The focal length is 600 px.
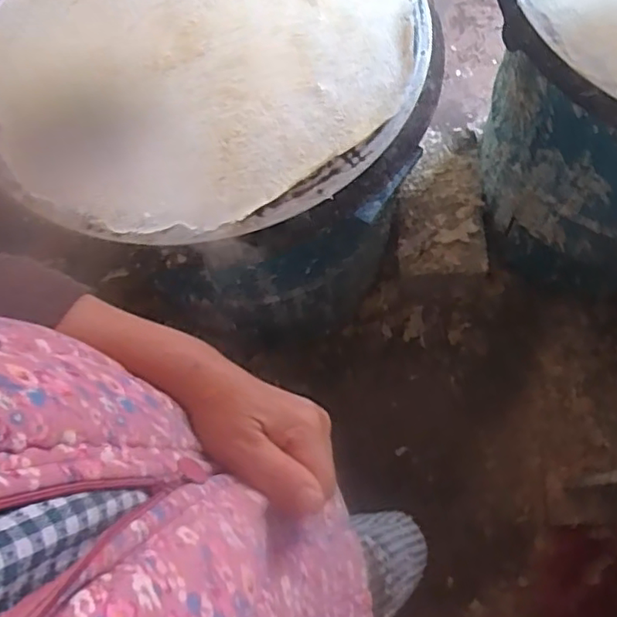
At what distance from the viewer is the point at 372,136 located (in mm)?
718

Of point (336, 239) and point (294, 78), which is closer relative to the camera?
point (294, 78)

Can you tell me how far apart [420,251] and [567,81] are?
1.796ft

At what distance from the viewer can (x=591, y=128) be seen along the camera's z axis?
2.697 ft

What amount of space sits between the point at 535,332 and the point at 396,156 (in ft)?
2.54

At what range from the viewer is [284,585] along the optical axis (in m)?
0.33

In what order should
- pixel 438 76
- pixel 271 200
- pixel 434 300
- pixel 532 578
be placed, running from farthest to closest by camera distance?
pixel 434 300, pixel 532 578, pixel 438 76, pixel 271 200

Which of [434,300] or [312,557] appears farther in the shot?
[434,300]

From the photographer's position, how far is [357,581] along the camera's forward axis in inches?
16.85

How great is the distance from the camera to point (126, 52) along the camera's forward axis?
79.9 cm

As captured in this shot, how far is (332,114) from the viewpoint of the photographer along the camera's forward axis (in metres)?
0.74

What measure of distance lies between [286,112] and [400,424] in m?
0.80

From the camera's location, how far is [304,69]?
0.76 m

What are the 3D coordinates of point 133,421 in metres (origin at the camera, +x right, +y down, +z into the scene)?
(-0.080, 0.050, 0.297)

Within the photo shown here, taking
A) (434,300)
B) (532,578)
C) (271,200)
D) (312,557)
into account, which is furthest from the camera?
(434,300)

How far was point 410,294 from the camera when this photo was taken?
142.8cm

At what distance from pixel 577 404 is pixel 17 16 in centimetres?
130.3

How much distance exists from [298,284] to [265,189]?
347 mm

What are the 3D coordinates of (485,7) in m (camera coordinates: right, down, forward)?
(0.535, -0.908, 1.680)

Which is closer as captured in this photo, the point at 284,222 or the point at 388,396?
the point at 284,222

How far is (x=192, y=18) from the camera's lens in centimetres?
77.9

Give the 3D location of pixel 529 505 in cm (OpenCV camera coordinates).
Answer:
(45.7, 39.6, 126.2)

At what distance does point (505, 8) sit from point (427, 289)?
73.3 cm
